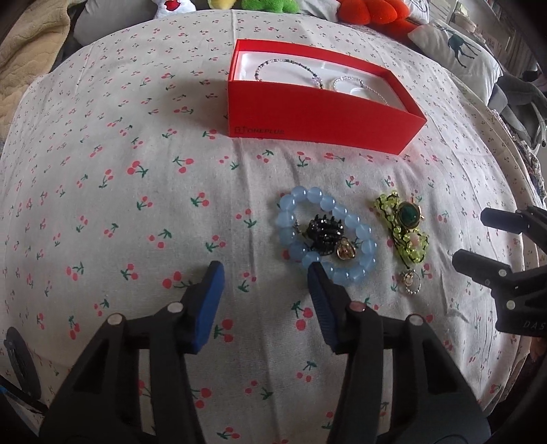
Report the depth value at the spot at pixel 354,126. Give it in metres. 0.153 m
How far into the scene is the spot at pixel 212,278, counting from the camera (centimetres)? 9.5 cm
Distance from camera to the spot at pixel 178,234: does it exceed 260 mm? No
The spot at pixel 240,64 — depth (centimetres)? 15.1 cm
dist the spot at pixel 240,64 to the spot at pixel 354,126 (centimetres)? 11.3 cm
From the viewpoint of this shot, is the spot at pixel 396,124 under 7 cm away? No
